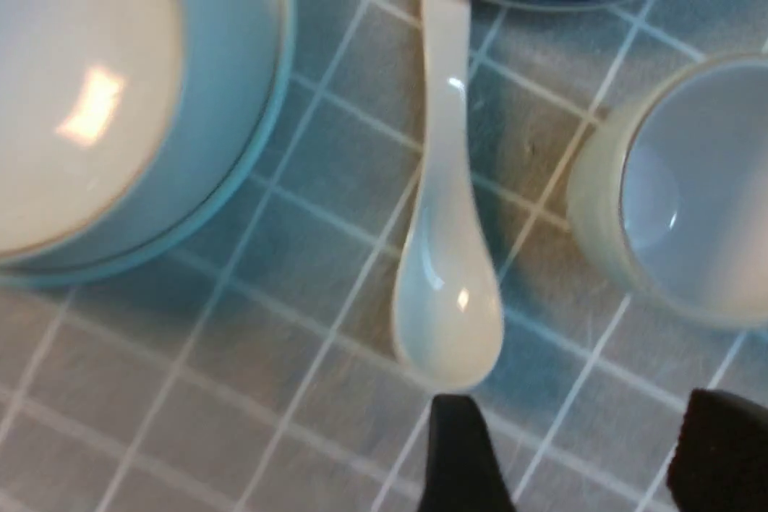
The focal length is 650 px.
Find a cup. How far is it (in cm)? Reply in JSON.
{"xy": [691, 195], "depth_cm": 25.1}
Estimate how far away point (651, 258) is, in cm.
25.5
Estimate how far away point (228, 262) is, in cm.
25.5
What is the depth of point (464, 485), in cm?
8.7
